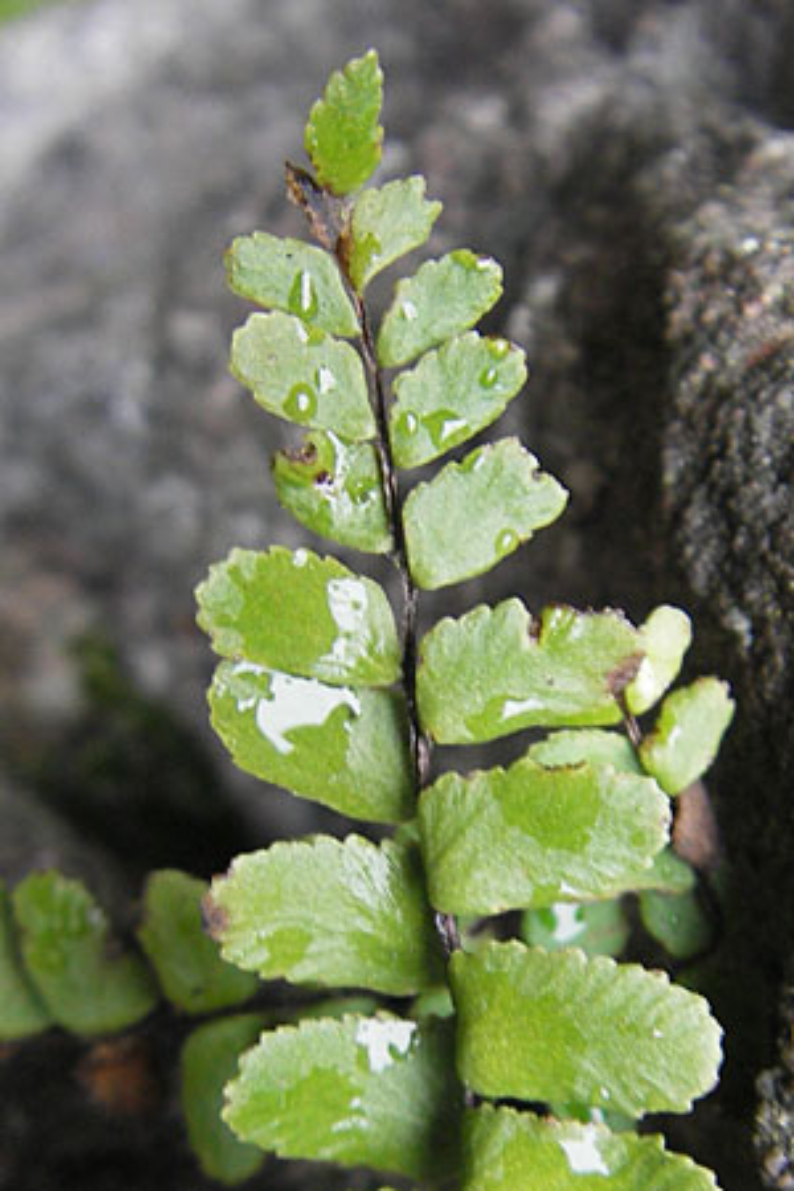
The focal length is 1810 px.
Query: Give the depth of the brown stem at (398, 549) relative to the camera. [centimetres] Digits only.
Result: 5.7
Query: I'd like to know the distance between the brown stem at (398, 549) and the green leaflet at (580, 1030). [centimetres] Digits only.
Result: 1.6
